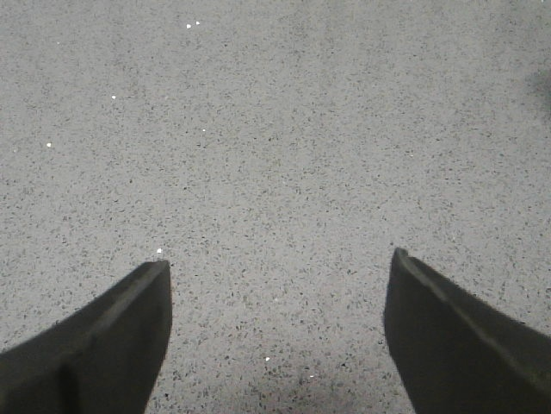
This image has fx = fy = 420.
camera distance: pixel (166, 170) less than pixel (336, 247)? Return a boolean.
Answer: false
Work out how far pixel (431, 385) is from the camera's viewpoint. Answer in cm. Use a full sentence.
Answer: Looking through the camera, pixel (431, 385) is about 9.2 centimeters away.
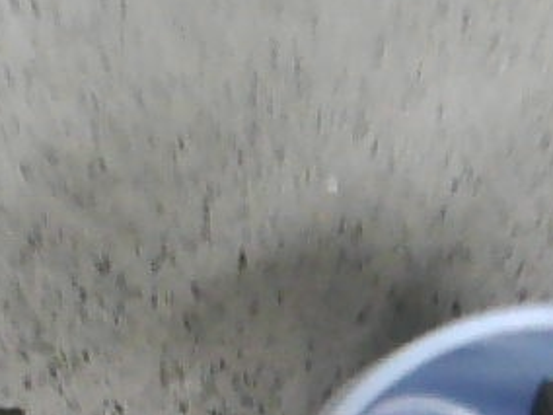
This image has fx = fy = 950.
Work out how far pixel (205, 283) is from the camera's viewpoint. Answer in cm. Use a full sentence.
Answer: Looking through the camera, pixel (205, 283) is about 23.0 centimeters away.
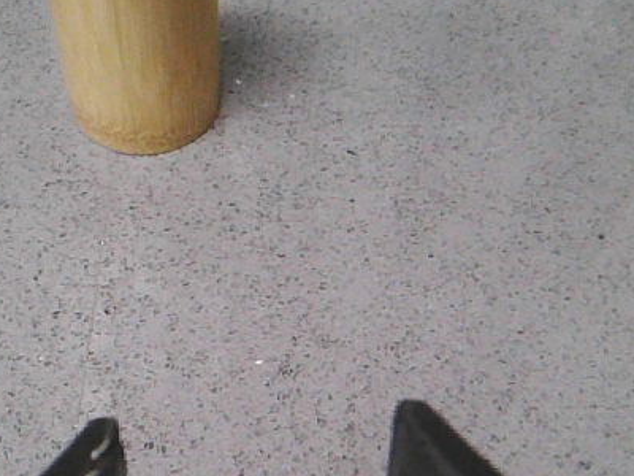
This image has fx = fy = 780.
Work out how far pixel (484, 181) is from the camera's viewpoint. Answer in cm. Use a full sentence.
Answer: Looking through the camera, pixel (484, 181) is about 40.6 centimeters away.
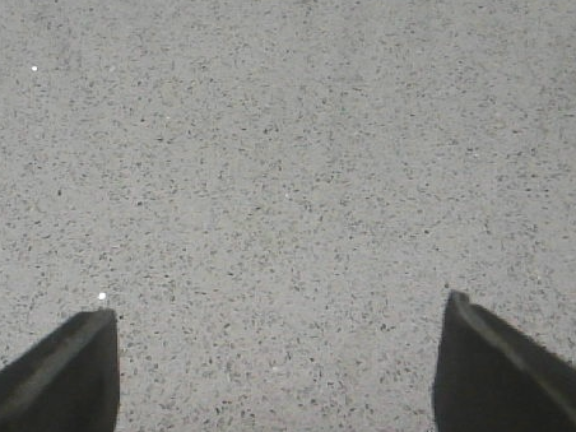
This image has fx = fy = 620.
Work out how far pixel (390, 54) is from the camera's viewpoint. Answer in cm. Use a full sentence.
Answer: Looking through the camera, pixel (390, 54) is about 42.3 centimeters away.
